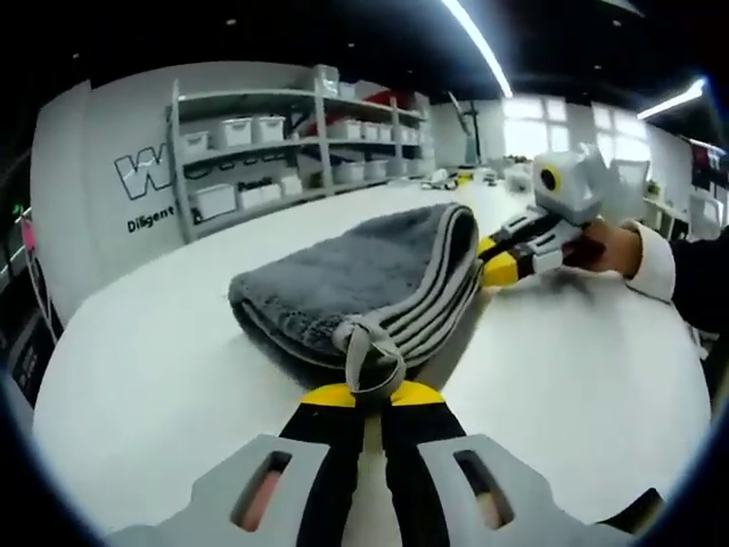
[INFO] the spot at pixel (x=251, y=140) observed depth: 1.74 m
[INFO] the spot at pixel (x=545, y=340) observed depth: 0.15 m
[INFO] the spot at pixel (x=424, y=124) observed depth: 4.18 m
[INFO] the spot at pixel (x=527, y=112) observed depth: 3.51 m
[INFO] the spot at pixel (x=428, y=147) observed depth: 4.37 m
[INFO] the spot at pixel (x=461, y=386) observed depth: 0.13 m
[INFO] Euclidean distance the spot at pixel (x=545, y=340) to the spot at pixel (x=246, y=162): 2.82 m
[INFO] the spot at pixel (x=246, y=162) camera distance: 2.20 m
